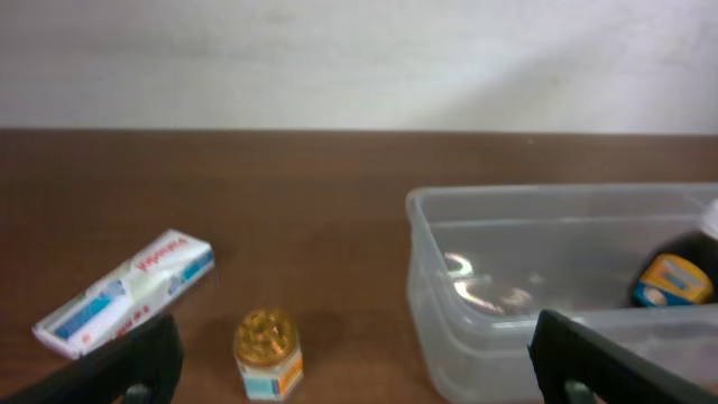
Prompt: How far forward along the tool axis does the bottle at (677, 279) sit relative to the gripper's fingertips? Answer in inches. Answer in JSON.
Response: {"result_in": 6.5}

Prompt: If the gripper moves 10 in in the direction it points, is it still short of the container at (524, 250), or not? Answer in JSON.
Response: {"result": false}

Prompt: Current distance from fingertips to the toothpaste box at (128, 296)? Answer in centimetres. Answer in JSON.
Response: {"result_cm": 24.9}

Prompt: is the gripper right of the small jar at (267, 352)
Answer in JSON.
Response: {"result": true}

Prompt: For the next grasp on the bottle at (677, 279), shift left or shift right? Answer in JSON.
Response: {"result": "right"}

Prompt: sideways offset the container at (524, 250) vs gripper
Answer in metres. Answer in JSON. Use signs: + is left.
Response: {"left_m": -0.152}

